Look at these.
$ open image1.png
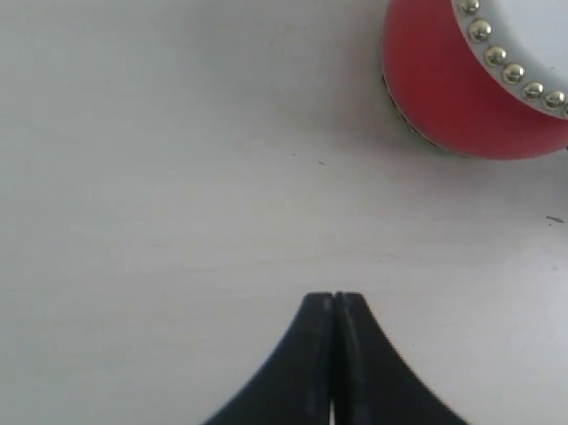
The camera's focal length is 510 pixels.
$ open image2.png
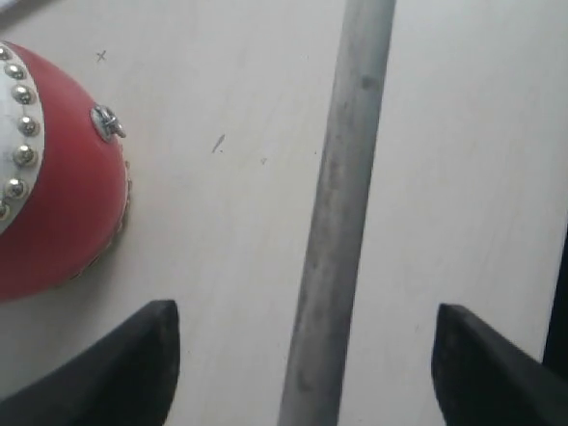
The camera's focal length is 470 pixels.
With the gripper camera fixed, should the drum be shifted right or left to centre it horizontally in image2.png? right
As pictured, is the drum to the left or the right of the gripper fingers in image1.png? right
